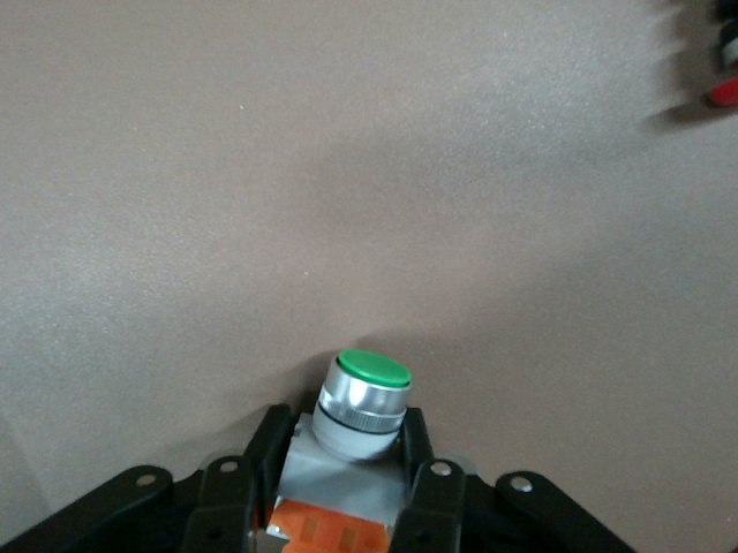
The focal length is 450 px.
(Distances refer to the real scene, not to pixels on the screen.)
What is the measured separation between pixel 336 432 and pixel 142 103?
0.120 metres

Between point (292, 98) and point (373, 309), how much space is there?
75 mm

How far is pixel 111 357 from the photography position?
15.0cm

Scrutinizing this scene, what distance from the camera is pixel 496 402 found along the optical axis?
0.534 ft

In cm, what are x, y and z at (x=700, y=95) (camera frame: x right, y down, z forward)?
(11.4, -6.5, 15.5)

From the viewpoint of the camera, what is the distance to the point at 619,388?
16.6 cm

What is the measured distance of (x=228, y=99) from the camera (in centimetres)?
14.3

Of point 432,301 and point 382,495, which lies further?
point 432,301

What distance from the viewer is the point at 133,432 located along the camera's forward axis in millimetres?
154

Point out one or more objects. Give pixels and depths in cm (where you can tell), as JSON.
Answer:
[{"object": "red cap", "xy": [724, 92]}, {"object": "green button", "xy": [366, 394], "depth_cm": 13.4}]

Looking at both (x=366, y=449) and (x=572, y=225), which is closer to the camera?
(x=366, y=449)

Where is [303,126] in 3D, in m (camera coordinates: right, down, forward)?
(-0.022, -0.051, 0.146)

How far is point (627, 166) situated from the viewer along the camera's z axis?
0.156 metres

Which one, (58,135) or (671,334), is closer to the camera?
(58,135)

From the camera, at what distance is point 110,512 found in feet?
0.322

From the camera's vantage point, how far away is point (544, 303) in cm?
16.0

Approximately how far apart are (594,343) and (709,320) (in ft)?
0.149

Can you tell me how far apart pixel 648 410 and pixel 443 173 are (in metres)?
0.119
